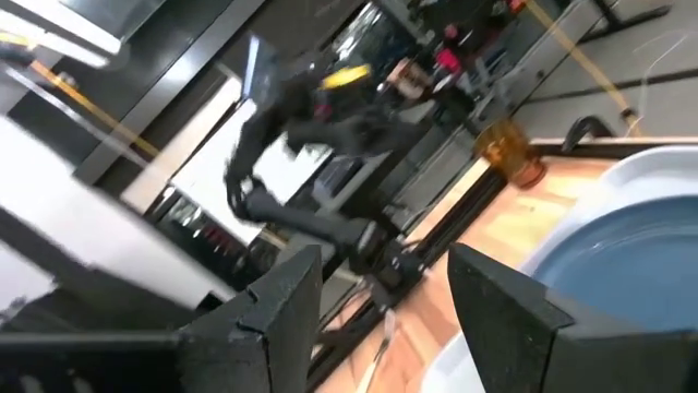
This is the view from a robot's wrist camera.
point (60, 219) camera depth = 303.6 centimetres.
lens-to-point (677, 224) distance = 34.8 centimetres.
est. distance point (677, 224) to point (558, 182) = 23.9 centimetres.
point (336, 258) ↔ point (413, 59) distance = 218.2 centimetres.
point (468, 262) or point (558, 182) nearer camera = Point (468, 262).
point (568, 193) distance to camera = 54.3 centimetres.
